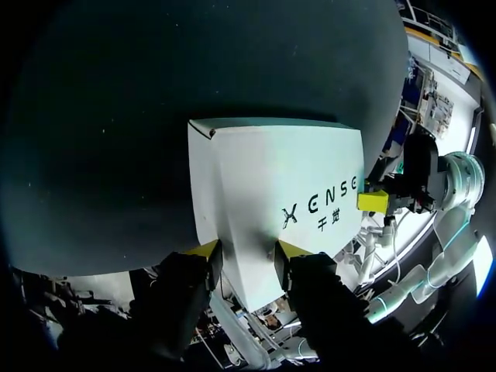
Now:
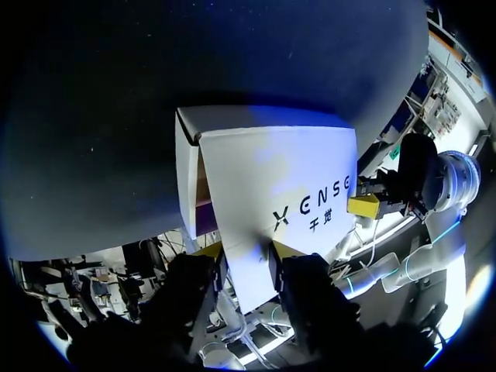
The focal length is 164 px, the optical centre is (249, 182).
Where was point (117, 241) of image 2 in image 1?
[124, 267]
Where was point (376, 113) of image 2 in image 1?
[375, 121]
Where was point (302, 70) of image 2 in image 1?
[301, 77]
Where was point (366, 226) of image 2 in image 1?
[385, 244]
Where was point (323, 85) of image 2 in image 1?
[322, 92]
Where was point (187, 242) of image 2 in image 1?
hidden
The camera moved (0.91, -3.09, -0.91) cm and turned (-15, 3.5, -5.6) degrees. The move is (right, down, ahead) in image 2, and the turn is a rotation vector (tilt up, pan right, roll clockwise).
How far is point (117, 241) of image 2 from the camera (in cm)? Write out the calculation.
Match in image 1: (124, 267)
Lens distortion: too large to triangulate
Depth ≈ 16.9 cm
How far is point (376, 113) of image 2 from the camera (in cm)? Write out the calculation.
Match in image 1: (375, 121)
Lens distortion: too large to triangulate
Depth ≈ 28.0 cm
